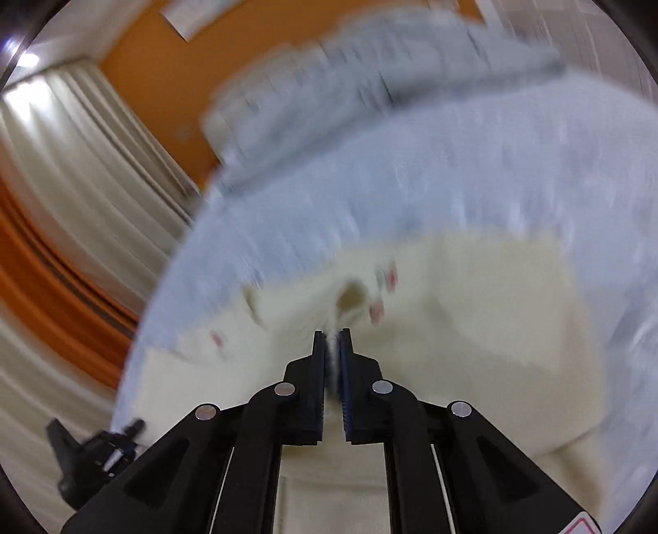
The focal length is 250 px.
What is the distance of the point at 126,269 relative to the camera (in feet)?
3.53

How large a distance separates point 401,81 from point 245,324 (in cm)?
69.3

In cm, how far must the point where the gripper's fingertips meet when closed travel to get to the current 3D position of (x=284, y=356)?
11.4

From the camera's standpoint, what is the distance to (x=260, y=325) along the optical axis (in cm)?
27.7

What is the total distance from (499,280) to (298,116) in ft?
2.61

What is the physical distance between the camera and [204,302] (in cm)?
40.8

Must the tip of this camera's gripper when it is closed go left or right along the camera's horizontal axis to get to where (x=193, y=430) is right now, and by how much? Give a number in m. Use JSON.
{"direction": "left", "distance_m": 0.041}

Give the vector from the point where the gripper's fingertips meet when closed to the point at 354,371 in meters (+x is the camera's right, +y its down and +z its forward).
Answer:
(0.008, 0.000, -0.035)

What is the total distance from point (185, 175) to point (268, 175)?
4.851 ft

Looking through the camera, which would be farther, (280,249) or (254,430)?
(280,249)

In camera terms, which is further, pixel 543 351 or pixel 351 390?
pixel 543 351

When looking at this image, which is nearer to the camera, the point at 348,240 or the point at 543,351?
the point at 543,351

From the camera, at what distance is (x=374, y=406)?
7.6 centimetres

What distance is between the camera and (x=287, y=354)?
0.747ft

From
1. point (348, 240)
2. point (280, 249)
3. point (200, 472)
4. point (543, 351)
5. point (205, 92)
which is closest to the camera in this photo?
point (200, 472)

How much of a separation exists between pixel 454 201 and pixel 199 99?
1.77m

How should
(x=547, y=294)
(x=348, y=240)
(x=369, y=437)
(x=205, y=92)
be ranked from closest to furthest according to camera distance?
(x=369, y=437), (x=547, y=294), (x=348, y=240), (x=205, y=92)

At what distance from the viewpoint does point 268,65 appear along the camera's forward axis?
1053 millimetres

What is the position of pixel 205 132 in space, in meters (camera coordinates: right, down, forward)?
(-0.788, -0.917, 1.288)

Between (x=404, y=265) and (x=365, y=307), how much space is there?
52mm

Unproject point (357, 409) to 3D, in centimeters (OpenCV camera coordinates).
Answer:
(0.9, 4.3, 7.5)

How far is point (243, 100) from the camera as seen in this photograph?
1151 mm

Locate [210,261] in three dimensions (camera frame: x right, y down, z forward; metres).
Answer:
(-0.260, -0.036, 0.515)

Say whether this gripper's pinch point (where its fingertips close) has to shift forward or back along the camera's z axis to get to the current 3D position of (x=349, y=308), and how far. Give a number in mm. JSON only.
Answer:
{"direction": "forward", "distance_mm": 99}

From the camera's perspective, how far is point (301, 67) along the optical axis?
102.9cm

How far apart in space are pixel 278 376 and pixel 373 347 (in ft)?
0.30

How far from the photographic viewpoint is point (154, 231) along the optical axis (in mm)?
1321
